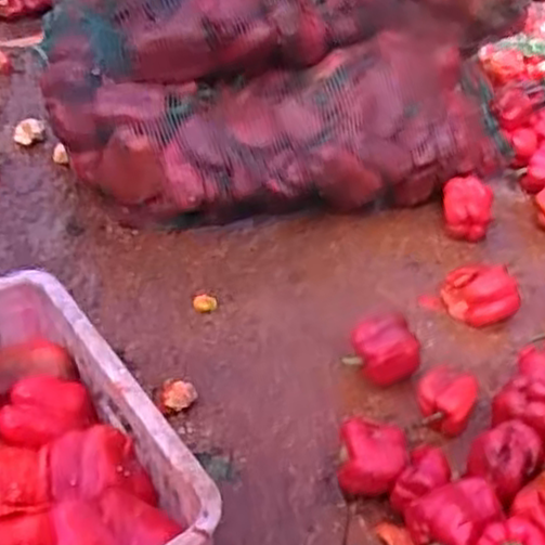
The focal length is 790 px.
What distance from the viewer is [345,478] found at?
0.930 meters

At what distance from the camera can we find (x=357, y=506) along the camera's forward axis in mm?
955

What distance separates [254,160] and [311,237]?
173 mm

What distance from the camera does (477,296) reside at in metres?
1.194

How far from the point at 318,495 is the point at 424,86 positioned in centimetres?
79.5

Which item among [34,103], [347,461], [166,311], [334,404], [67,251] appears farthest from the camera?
[34,103]

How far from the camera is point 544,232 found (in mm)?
1390

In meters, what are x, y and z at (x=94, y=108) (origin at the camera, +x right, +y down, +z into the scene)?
(-0.291, -0.272, 1.329)

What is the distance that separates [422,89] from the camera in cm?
141.0

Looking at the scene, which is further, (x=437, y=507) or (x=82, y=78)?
(x=82, y=78)

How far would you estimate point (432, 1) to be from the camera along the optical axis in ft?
4.734

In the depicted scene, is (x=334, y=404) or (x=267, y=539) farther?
(x=334, y=404)

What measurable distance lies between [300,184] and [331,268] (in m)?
0.147

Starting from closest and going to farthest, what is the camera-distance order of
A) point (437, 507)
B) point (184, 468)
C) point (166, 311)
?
point (184, 468)
point (437, 507)
point (166, 311)

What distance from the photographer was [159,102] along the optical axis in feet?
4.279

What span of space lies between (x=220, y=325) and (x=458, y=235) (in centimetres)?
45.5

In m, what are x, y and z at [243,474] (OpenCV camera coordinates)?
(-0.032, 0.236, 0.950)

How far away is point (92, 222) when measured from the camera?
1401 mm

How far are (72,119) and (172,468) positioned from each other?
88.0cm

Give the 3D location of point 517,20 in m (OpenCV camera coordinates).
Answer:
(0.534, -0.550, 1.655)

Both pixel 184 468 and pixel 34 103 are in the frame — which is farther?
pixel 34 103

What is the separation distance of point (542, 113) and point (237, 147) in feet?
2.223

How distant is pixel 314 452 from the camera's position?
102.3cm
